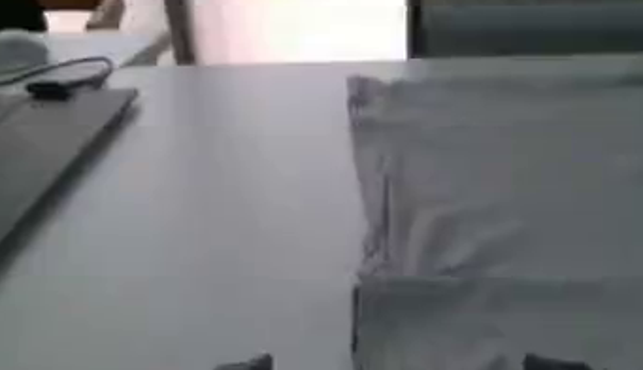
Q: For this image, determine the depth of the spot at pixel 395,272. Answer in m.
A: Its depth is about 0.326 metres.
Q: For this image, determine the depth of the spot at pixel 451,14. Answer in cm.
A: It's about 118.7 centimetres away.
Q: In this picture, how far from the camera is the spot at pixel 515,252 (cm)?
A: It's 33.7 centimetres away.
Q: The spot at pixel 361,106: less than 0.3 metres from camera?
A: No.
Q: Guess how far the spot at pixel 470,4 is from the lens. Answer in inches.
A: 47.7 inches from the camera.
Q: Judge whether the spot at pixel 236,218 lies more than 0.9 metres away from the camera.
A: No.
